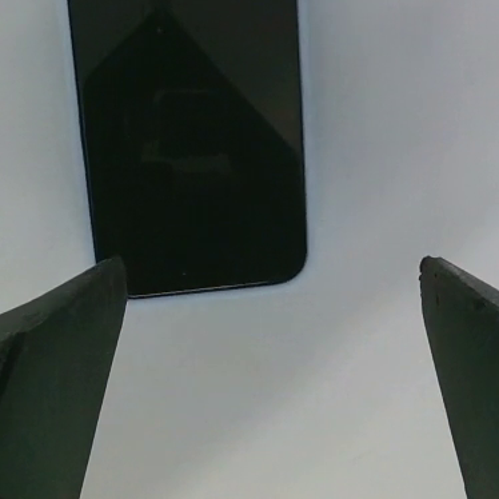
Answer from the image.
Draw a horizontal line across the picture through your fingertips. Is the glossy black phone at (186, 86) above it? Yep
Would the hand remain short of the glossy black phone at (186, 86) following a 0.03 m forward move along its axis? Yep
